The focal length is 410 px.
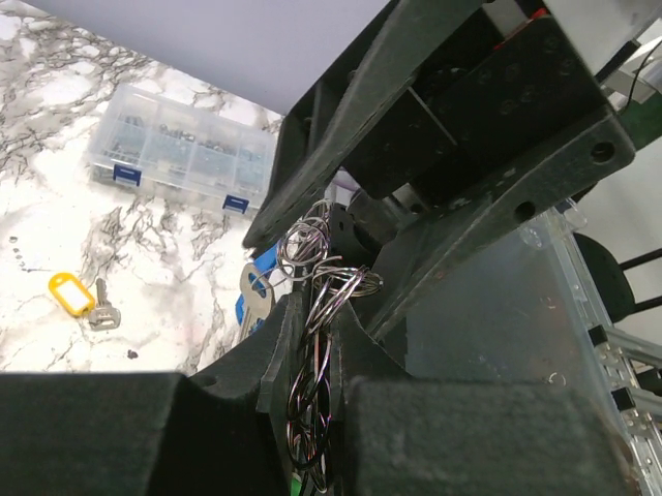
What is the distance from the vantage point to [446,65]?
147 millimetres

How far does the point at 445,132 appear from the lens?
0.160m

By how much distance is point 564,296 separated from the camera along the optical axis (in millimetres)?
735

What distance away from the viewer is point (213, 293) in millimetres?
430

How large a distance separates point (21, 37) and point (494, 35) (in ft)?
2.065

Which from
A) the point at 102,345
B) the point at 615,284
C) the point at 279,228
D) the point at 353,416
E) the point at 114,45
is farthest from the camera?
the point at 615,284

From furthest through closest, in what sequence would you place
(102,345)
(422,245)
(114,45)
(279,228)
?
(114,45), (102,345), (422,245), (279,228)

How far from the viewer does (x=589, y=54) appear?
0.478ft

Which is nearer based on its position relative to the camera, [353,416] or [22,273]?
[353,416]

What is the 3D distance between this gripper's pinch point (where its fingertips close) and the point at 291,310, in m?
0.029

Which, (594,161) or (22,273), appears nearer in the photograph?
(594,161)

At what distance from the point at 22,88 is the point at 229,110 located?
0.255 m

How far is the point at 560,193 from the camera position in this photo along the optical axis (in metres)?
0.146

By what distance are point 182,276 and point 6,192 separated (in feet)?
0.607

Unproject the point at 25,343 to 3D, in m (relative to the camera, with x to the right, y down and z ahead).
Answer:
(-0.253, 0.074, 0.328)

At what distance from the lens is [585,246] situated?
1277 mm

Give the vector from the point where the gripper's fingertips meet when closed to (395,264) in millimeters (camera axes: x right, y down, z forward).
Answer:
(31, -14, 13)

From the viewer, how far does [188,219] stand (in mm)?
471

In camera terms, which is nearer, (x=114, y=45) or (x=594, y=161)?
(x=594, y=161)

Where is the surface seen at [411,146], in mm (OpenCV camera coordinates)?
(32, -45, 169)

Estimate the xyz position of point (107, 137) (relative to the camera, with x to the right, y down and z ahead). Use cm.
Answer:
(-24.4, -12.4, 43.1)

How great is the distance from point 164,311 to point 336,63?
318 mm

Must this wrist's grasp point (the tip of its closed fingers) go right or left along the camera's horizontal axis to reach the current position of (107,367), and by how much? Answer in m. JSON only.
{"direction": "left", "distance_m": 0.188}

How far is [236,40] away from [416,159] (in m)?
0.553

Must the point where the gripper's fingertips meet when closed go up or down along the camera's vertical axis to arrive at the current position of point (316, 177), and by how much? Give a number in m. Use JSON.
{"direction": "up", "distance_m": 0.043}

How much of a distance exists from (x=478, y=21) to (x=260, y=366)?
129 millimetres

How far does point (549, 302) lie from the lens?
701 mm
